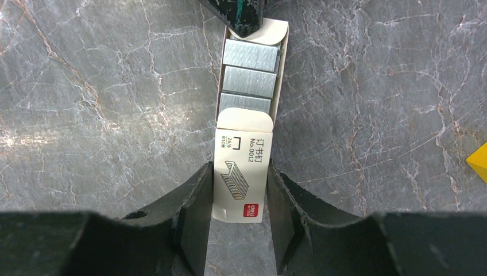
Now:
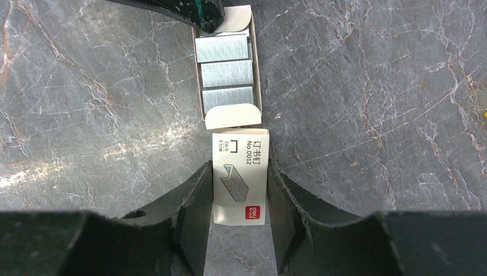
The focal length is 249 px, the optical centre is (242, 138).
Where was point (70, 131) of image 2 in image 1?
[57, 129]
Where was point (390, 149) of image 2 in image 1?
[371, 182]
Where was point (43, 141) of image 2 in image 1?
[30, 135]
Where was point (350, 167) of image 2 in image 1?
[330, 194]
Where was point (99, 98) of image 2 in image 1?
[89, 100]
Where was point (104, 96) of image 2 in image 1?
[95, 99]
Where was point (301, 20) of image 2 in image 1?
[300, 48]
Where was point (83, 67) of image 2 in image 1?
[75, 68]
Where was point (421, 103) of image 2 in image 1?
[407, 142]
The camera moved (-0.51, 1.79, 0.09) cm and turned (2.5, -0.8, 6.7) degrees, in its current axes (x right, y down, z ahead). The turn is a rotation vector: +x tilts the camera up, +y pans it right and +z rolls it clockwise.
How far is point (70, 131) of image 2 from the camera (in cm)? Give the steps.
In image 1: (57, 129)
Lens distortion: small
With the camera's turn undone = (57, 129) rotated by (-2.5, 0.8, -6.7) degrees = (63, 161)
Disparity in y = 161 - 131 = 30 px
Pixels from centre = 161 - 138 = 23 px
Depth = (focal length · move down - pixels from centre · move ahead) / disparity = (249 · 1.79 - 23 · 0.09) / 30 = (445.71 - 2.07) / 30 = 443.64 / 30 = 14.8 cm
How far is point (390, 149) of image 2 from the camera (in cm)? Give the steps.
In image 1: (371, 182)
Lens distortion: small
With the camera's turn undone = (371, 182) rotated by (-2.5, 0.8, -6.7) degrees = (381, 178)
Disparity in y = 178 - 149 = 29 px
Pixels from centre = 178 - 138 = 40 px
Depth = (focal length · move down - pixels from centre · move ahead) / disparity = (249 · 1.79 - 40 · 0.09) / 29 = (445.71 - 3.6) / 29 = 442.11 / 29 = 15.2 cm
